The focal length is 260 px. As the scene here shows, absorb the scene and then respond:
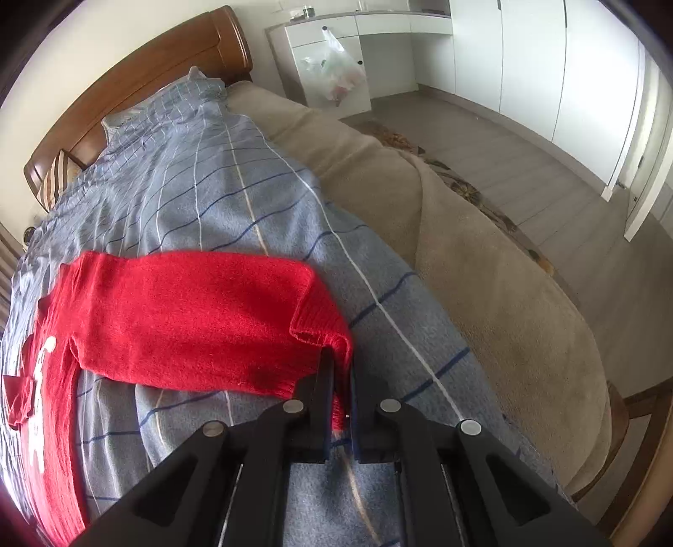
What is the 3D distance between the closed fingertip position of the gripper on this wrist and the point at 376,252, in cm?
6.1

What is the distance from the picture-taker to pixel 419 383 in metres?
0.10

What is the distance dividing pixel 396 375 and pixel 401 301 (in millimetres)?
37

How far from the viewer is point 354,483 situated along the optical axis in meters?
0.08

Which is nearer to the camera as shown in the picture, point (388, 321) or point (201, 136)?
point (388, 321)

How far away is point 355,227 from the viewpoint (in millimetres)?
154

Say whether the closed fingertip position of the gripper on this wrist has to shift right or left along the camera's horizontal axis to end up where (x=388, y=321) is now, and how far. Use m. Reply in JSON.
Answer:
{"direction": "right", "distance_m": 0.021}

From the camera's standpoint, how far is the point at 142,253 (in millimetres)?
196

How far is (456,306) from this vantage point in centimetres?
14.3

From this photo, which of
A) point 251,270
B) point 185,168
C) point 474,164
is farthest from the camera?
point 474,164

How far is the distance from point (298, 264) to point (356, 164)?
0.546 feet

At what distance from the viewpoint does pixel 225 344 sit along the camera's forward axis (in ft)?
0.40

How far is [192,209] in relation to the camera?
19.7 cm

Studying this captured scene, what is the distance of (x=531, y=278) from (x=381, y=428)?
6.06 inches

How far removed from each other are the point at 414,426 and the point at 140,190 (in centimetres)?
45.6

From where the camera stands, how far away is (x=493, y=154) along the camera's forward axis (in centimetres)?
100.7

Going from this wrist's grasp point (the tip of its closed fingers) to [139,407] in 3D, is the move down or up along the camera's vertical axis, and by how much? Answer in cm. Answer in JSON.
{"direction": "down", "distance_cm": 3.9}

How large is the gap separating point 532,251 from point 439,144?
0.76 m

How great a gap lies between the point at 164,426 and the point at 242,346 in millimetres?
71

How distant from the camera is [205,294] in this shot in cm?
13.6

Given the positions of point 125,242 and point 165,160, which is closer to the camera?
point 125,242

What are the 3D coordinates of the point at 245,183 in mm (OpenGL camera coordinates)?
(-82, 92, -203)

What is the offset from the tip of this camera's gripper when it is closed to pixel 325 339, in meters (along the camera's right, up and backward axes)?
(-0.007, 0.015, 0.019)

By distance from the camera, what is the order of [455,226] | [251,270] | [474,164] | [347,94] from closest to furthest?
[251,270]
[455,226]
[474,164]
[347,94]

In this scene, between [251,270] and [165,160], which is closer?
[251,270]

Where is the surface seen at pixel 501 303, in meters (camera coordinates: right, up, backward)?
(0.101, -0.009, -0.139)

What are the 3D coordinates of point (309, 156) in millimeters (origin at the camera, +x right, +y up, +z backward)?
(-35, 155, -275)
